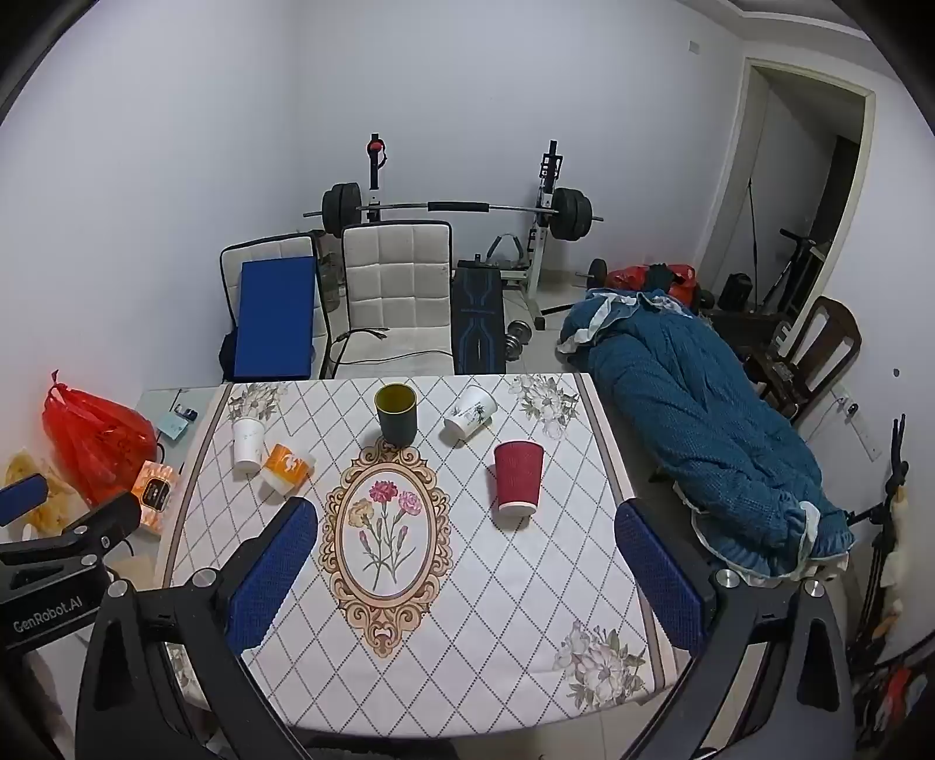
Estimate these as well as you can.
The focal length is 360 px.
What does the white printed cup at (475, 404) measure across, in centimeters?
It's about 6.6 centimeters across.
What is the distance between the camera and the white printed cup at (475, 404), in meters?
It's about 0.652 meters away.
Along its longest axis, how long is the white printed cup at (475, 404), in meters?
Probably 0.098 meters.
